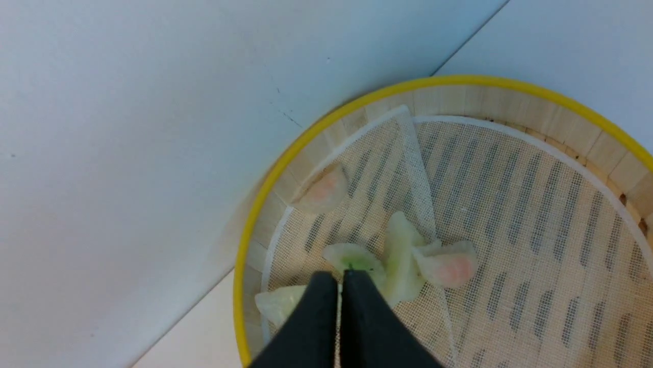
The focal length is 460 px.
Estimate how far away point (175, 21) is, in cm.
17.8
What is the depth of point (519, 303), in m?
0.285
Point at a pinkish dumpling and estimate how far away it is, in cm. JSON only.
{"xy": [447, 263], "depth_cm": 29.1}
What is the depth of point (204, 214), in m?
0.284
